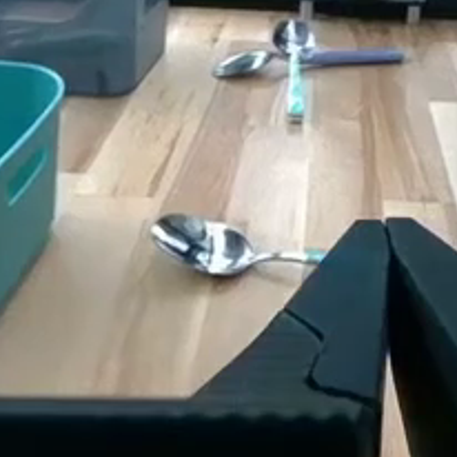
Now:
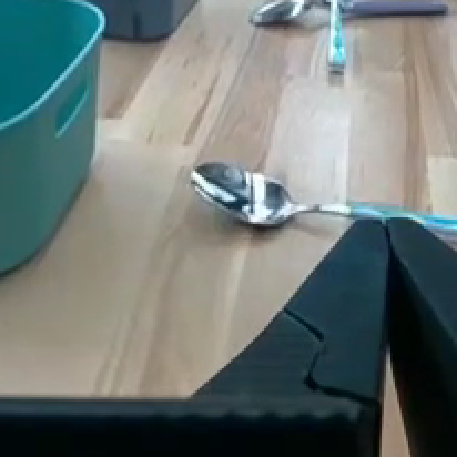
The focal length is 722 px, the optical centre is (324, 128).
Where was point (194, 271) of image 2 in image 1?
[156, 321]
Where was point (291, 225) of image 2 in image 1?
[251, 273]
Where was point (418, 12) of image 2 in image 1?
[375, 61]
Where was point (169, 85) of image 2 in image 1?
[133, 139]
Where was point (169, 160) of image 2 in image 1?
[133, 213]
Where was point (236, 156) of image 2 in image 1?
[197, 207]
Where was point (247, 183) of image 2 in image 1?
[207, 233]
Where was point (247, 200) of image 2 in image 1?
[207, 251]
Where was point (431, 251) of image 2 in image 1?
on the gripper
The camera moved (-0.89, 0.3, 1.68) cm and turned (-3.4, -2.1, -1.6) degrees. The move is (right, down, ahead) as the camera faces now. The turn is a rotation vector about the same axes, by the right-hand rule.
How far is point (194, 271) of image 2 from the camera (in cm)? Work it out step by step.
Same point in image 1: (156, 321)
Lens distortion: small
Without the rotation = (156, 321) rotated by (3.4, 2.1, 1.6) degrees = (181, 270)
Shift in x = 181 - 194 = -13 px
Pixels from centre = 181 - 324 = -143 px
Depth = (focal length * move right - pixels from centre * move ahead) / shift = (722 * (-0.89) - (-143) * 1.68) / (-13) = (-642.58 - (-240.24)) / (-13) = -402.34 / (-13) = 30.9 cm
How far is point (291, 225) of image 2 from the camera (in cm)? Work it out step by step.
Same point in image 1: (251, 273)
Lens distortion: small
Without the rotation = (251, 273) rotated by (3.4, 2.1, 1.6) degrees = (275, 227)
Shift in x = 275 - 291 = -16 px
Pixels from centre = 275 - 324 = -49 px
Depth = (focal length * move right - pixels from centre * move ahead) / shift = (722 * (-0.89) - (-49) * 1.68) / (-16) = (-642.58 - (-82.32)) / (-16) = -560.26 / (-16) = 35.0 cm
